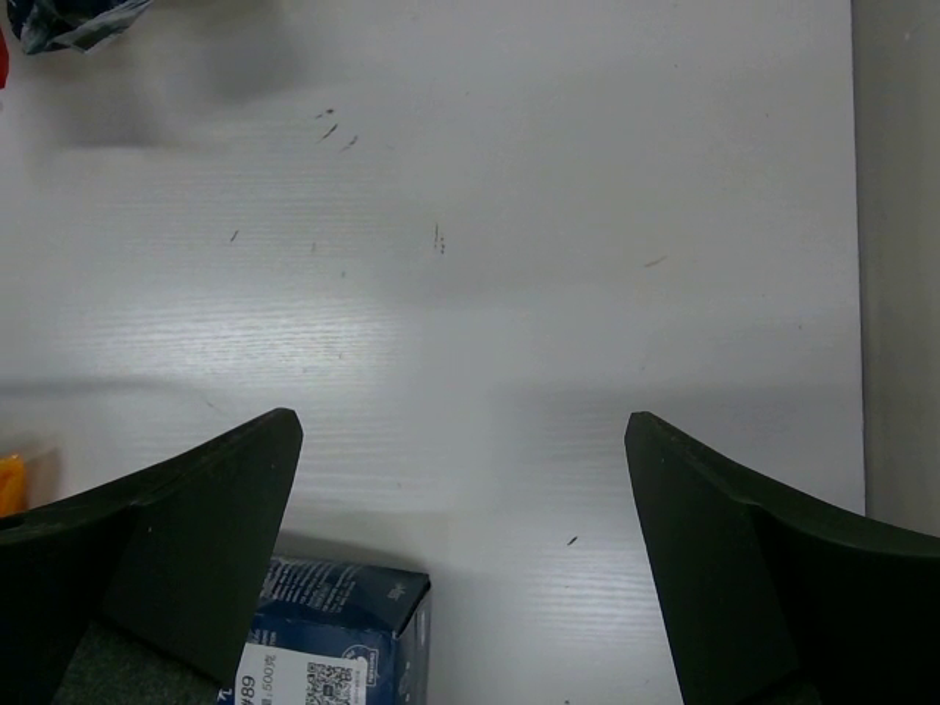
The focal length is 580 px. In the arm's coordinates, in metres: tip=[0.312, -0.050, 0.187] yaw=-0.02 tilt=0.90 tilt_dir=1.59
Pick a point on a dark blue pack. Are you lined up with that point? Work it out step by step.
Dark blue pack: pixel (341, 630)
Spot straight below the gripper: (487, 391)
Error right in the image ≈ -0.062 m
Error up in the image ≈ -0.104 m
Image right, in the arm's axes = (cos(yaw), sin(yaw)) = (cos(-0.02), sin(-0.02)) = (1.000, -0.020)
Image up, in the arm's axes = (-sin(yaw), cos(yaw)) = (0.020, 1.000)
Move = error right · image right + error up · image up = -0.062 · (1.000, -0.020) + (-0.104) · (0.020, 1.000) = (-0.064, -0.103) m
Goal = tip + move = (0.312, -0.050) + (-0.064, -0.103) = (0.248, -0.153) m
Length of the move = √((-0.064)² + (-0.103)²) = 0.121 m
Lined up (within 0.02 m)? 0.121 ≥ 0.02, so no
